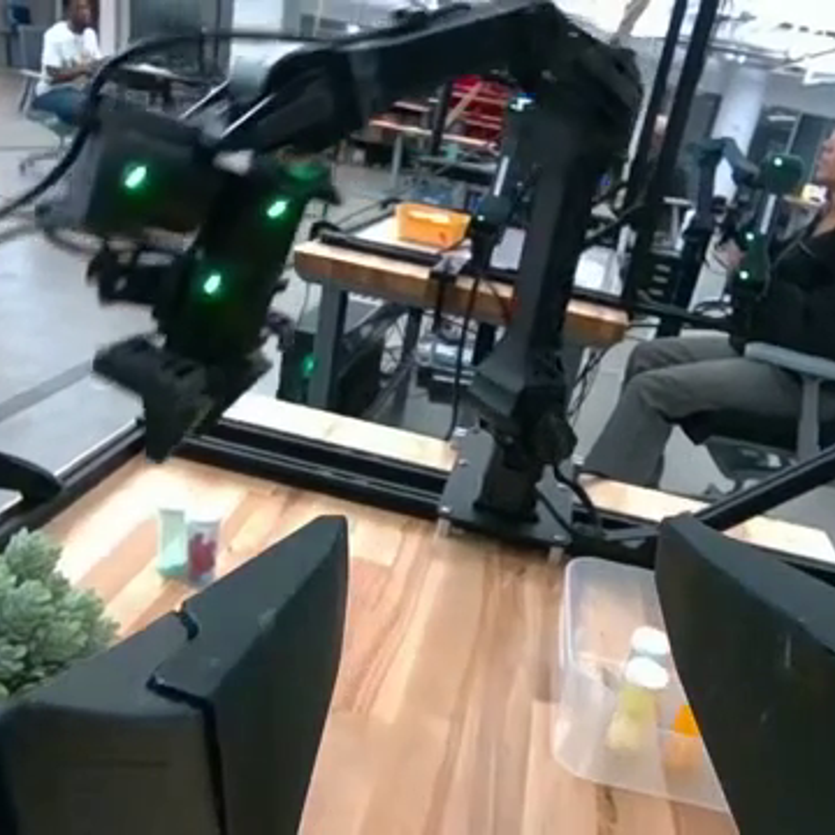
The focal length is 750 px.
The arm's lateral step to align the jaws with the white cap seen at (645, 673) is 11.1cm to the right.
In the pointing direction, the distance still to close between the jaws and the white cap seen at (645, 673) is 28.7cm.
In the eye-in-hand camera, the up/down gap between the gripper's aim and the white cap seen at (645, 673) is 24.8cm down.
